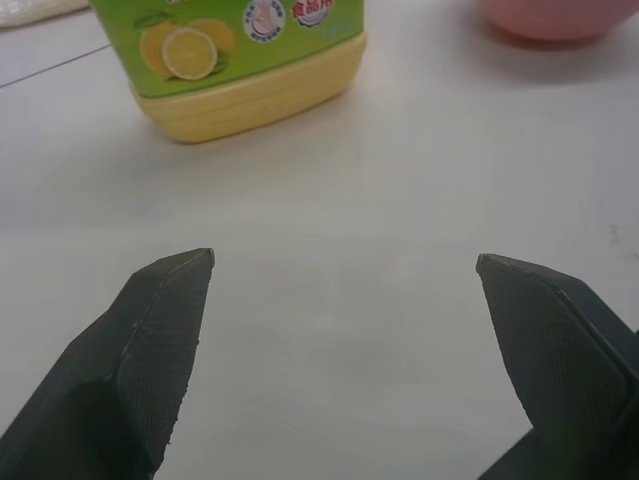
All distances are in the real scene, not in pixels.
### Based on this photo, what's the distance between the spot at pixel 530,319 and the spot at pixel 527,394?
1.5 cm

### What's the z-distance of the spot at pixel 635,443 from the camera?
5.4 cm

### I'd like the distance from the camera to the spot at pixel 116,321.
6.4 cm

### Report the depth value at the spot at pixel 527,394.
7.6 cm

